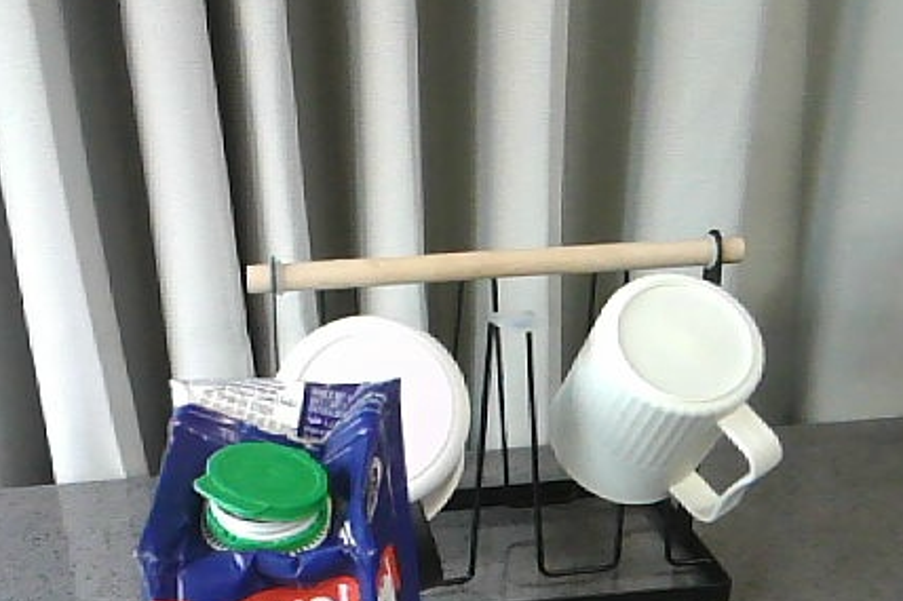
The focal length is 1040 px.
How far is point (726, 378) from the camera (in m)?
0.449
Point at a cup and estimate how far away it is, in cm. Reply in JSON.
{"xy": [667, 372], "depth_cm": 44.9}
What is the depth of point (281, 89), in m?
0.573
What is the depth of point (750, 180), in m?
0.637
